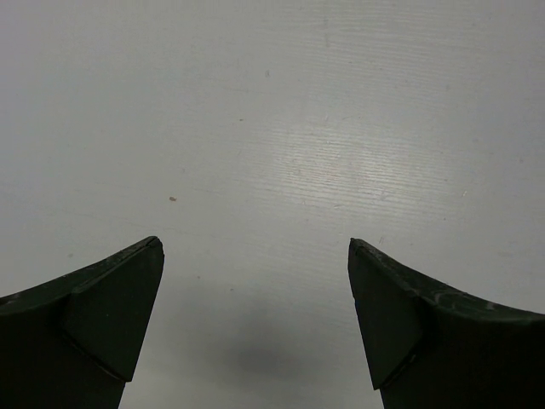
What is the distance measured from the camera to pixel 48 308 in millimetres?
73

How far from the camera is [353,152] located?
306 mm

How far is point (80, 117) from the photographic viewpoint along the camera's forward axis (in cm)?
34.7

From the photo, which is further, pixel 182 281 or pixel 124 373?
pixel 182 281

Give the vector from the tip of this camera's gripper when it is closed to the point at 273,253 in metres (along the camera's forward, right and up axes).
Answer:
(0.159, 0.012, -0.025)

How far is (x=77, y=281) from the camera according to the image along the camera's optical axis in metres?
0.09

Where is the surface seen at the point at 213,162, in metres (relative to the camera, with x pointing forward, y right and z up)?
(0.323, -0.051, 0.044)

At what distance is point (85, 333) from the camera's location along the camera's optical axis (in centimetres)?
8.8

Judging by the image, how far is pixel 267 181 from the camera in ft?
1.03

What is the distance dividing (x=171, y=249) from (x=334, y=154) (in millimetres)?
178

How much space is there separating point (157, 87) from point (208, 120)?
65mm

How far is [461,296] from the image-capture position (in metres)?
0.08

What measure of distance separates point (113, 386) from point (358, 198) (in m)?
0.25

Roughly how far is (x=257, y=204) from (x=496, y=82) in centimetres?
24.0

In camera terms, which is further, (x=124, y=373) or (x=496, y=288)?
(x=496, y=288)

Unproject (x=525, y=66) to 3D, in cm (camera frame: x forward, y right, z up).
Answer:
(29.2, 22.9, 12.4)

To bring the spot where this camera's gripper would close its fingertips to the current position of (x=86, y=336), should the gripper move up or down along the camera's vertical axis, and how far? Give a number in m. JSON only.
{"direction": "down", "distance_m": 0.017}

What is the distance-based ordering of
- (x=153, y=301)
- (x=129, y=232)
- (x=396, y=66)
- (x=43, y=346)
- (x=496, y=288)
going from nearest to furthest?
(x=43, y=346)
(x=153, y=301)
(x=496, y=288)
(x=396, y=66)
(x=129, y=232)

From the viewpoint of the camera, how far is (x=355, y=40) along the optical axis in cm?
31.4

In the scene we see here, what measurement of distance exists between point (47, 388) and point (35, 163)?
347 millimetres

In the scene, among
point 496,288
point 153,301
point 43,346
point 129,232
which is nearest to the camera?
point 43,346

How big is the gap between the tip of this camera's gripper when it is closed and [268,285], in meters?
0.17

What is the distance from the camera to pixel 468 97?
0.972 feet

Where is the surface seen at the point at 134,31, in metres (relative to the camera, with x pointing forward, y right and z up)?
(0.347, -0.137, 0.184)

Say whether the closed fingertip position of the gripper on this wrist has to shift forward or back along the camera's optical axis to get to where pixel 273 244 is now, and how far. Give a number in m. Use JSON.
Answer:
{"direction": "forward", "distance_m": 0.160}

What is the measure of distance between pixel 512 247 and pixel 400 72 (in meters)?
0.18

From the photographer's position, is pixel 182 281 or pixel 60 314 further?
pixel 182 281
